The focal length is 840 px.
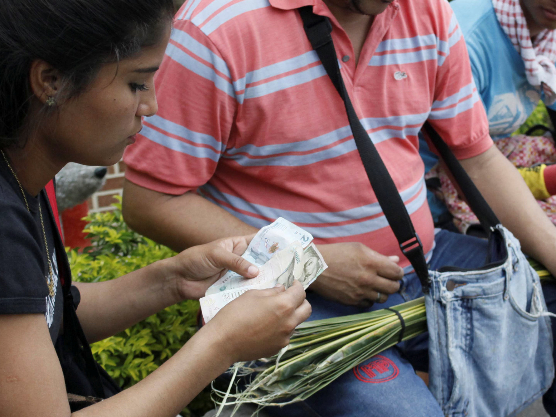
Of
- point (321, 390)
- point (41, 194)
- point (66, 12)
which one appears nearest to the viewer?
point (66, 12)

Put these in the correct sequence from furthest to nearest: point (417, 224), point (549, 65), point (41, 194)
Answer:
point (549, 65)
point (417, 224)
point (41, 194)

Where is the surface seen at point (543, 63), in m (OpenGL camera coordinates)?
(0.96, 0.53, -3.01)

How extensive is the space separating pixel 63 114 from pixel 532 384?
58.7 inches

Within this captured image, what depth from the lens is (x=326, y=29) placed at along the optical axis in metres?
2.12

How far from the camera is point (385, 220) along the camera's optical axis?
2292 millimetres

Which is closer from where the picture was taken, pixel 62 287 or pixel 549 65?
pixel 62 287

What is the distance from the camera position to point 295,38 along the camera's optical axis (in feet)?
6.98

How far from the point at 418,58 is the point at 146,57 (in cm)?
104

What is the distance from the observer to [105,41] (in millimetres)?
1436

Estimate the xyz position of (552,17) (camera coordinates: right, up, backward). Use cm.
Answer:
(99, 69, -299)

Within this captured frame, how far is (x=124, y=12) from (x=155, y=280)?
71 centimetres

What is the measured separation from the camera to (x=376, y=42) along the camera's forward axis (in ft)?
7.42

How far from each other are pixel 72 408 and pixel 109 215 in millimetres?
1454

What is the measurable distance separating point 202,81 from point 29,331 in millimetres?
875

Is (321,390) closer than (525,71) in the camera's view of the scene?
Yes

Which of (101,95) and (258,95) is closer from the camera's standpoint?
(101,95)

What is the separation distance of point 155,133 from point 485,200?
1.09 metres

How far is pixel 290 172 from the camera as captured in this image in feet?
7.19

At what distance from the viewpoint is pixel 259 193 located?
2.25m

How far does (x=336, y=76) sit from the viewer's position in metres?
2.13

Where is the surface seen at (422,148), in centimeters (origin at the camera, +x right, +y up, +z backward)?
(50, 21, -289)

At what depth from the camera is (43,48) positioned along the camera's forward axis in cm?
139
